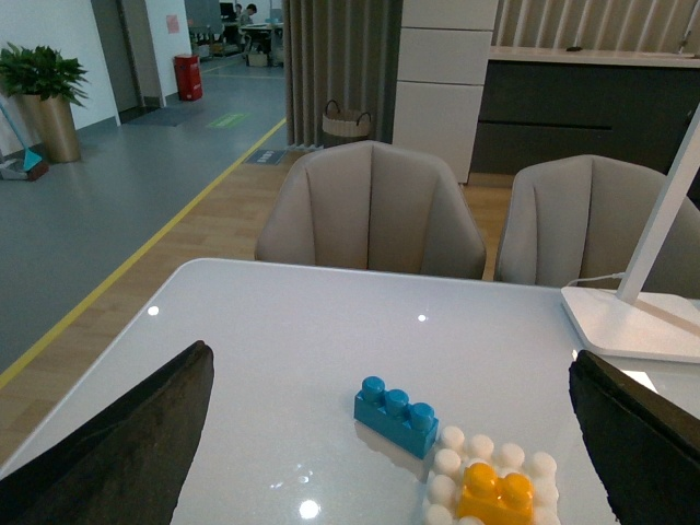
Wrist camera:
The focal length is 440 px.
Query: Camera distance of the yellow block near (496, 493)?
[a] 1941 mm
[b] 667 mm
[c] 391 mm
[d] 1138 mm
Result: c
Query: Camera distance of the surface at (573, 225)?
[a] 414 mm
[b] 896 mm
Result: b
Query: Camera distance of the surface at (210, 338)?
[a] 670 mm
[b] 1067 mm
[c] 1699 mm
[d] 2706 mm
Result: a
Query: Camera distance of the surface at (303, 226)?
[a] 918 mm
[b] 4283 mm
[c] 1983 mm
Result: a
Query: Camera distance of the surface at (341, 471)?
[a] 475 mm
[b] 222 mm
Result: a
